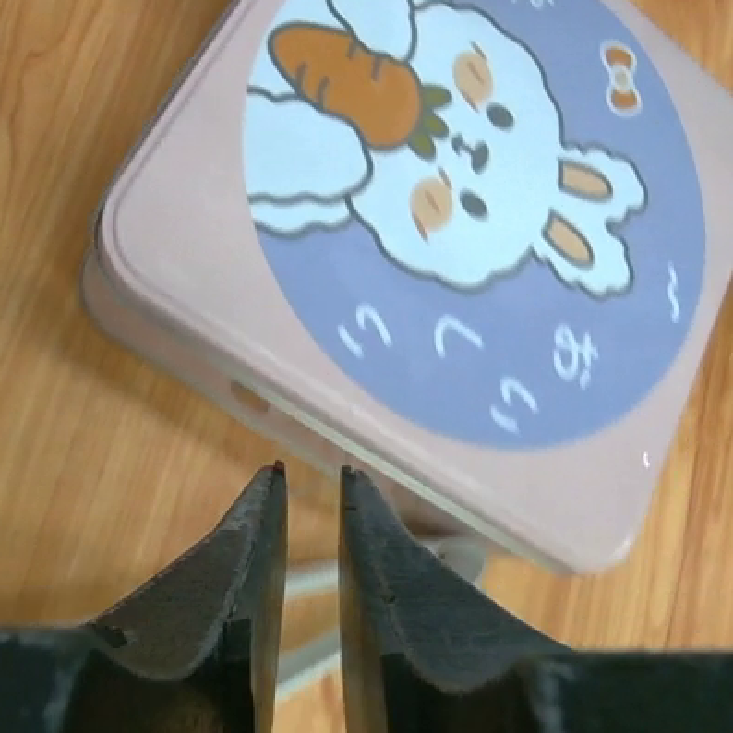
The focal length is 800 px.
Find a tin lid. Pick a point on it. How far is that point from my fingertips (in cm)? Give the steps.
Where the fingertips would meet: pixel (311, 483), depth: about 14.9 cm
Tin lid: pixel (438, 189), depth: about 23.2 cm
Forward = object depth - fingertip depth = 23.2 - 14.9 = 8.3 cm
Right of the fingertips: about 3.6 cm
Down from the fingertips: about -7.6 cm
Straight-line distance = sqrt(forward^2 + right^2 + down^2) = sqrt(8.3^2 + 3.6^2 + (-7.6)^2) = 11.8 cm
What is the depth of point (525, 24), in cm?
25.2
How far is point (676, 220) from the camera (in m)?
0.264
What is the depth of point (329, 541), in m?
0.268
